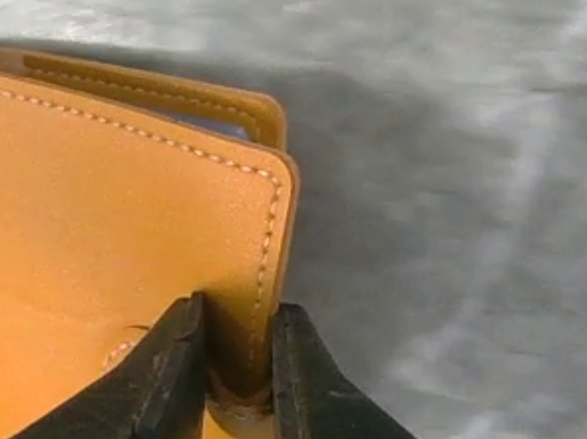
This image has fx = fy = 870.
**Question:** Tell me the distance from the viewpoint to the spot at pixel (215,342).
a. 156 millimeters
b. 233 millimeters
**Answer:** a.

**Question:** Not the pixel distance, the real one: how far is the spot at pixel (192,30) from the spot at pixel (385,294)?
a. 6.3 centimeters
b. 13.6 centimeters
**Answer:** a.

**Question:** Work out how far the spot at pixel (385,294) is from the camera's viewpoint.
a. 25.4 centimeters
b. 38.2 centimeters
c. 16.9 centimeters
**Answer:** c.

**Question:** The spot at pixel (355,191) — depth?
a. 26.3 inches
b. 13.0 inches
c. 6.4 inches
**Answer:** c.

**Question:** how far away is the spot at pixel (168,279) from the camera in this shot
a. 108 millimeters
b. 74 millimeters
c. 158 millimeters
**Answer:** c.

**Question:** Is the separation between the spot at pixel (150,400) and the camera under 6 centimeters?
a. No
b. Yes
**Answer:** a.

